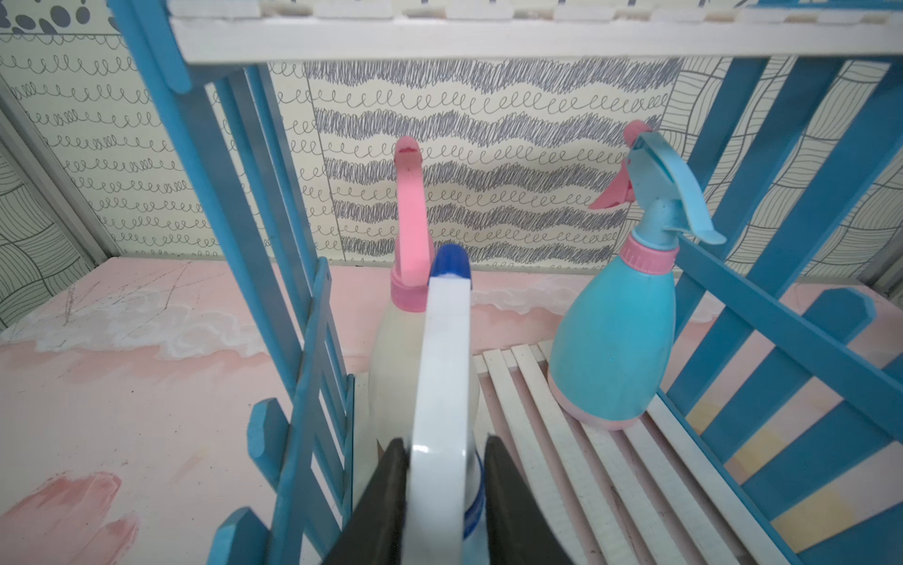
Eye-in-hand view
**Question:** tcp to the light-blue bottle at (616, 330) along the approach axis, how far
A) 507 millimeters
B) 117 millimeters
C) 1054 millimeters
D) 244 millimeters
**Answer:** B

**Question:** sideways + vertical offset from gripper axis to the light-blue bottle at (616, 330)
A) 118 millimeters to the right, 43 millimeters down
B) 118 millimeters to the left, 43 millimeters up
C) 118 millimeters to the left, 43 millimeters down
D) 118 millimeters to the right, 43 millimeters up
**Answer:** A

